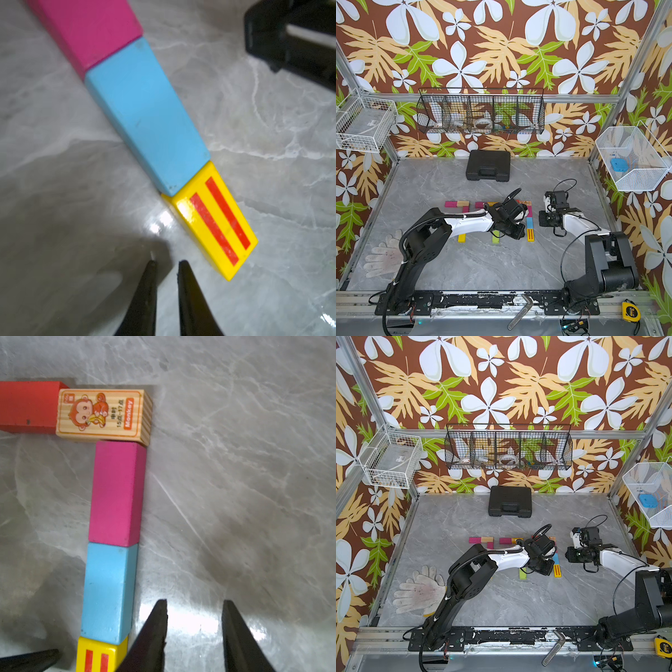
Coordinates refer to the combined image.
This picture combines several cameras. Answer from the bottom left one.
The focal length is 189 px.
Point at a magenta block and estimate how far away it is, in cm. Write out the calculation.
Pixel: (117, 493)
Edge pixels: (92, 491), (143, 495)
Size in pixels = sqrt((143 - 92)^2 + (495 - 491)^2) = 51 px
Physical size: about 3.2 cm
Distance = focal length * physical size / size in pixels = 189 * 3.2 / 51 = 11.9 cm
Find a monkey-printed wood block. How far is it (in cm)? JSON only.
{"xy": [102, 415], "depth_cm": 12.1}
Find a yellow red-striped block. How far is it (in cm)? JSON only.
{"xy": [99, 657], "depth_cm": 12.1}
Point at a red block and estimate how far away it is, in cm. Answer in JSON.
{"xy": [21, 407], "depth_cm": 13.1}
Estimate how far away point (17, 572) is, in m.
0.15
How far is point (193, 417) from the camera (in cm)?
12.6
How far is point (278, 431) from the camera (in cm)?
11.7
